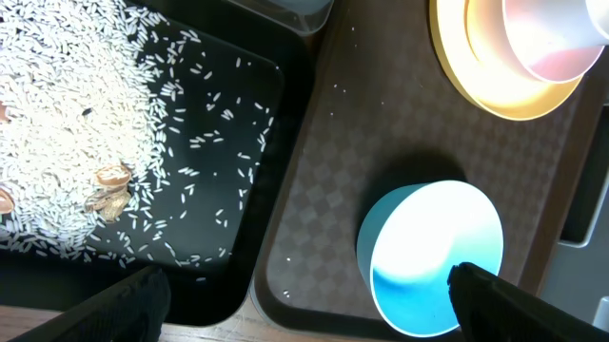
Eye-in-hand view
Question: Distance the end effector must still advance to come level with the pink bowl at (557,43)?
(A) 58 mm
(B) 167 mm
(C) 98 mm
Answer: (B)

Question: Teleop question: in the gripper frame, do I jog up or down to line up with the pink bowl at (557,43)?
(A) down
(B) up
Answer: (B)

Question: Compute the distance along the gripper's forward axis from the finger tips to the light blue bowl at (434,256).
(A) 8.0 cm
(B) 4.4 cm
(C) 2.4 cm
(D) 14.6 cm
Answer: (D)

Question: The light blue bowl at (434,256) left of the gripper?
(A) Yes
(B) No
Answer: (B)

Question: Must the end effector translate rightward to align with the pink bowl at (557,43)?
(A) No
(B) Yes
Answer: (B)

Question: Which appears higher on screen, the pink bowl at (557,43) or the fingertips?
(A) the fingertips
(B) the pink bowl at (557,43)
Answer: (B)

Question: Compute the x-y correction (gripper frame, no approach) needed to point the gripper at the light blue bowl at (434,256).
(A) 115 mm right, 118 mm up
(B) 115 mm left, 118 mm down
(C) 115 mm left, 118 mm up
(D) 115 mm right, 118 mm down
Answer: (D)

